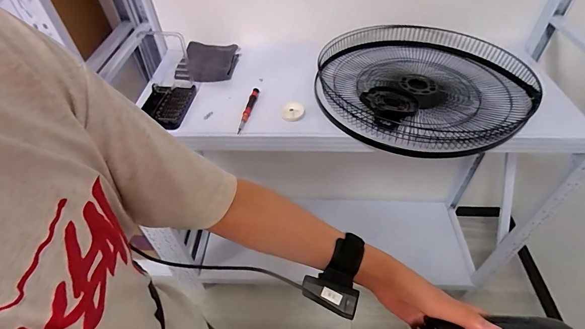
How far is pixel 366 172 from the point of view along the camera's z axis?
1.48 meters

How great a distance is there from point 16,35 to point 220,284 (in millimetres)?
1322

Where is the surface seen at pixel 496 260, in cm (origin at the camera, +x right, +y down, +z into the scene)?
(73.6, 34.8, 118.6)

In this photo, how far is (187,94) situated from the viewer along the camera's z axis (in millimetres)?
844

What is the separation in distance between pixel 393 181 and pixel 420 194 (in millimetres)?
151

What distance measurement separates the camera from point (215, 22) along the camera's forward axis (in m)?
1.09

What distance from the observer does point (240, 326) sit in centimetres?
133.0

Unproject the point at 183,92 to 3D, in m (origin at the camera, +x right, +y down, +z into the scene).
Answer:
(-0.281, -0.185, 0.847)

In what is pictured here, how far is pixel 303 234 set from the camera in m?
0.41

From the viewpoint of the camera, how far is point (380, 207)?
5.444 ft

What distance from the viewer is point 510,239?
41.31 inches

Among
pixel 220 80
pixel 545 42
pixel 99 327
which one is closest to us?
pixel 99 327

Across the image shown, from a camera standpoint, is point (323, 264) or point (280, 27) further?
point (280, 27)

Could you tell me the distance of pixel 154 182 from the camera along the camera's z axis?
12.92 inches

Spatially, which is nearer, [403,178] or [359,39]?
[359,39]

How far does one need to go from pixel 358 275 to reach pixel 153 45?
3.093ft

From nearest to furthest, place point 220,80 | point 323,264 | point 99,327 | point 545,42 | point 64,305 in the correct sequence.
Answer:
point 64,305
point 99,327
point 323,264
point 220,80
point 545,42

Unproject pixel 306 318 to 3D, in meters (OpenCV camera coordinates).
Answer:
(0.056, 0.622, 1.327)

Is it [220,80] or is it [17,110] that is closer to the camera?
[17,110]

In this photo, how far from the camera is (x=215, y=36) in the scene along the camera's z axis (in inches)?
44.27

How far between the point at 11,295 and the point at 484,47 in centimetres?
112.2

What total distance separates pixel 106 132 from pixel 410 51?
0.95 m

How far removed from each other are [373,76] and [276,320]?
40.64 inches
